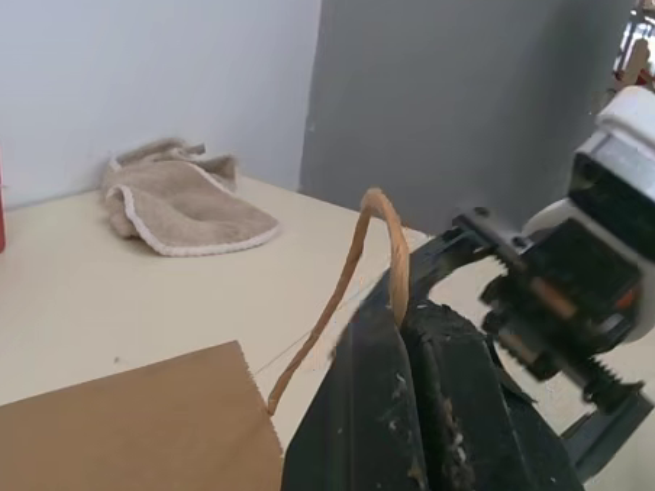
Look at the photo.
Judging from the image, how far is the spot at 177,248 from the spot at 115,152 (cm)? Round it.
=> 21 cm
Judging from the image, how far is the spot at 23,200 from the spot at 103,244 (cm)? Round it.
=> 13 cm
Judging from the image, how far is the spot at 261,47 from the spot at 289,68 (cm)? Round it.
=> 8 cm
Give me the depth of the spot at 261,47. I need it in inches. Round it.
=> 35 in
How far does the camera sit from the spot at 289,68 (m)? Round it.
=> 0.95 m
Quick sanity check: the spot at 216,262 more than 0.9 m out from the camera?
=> No
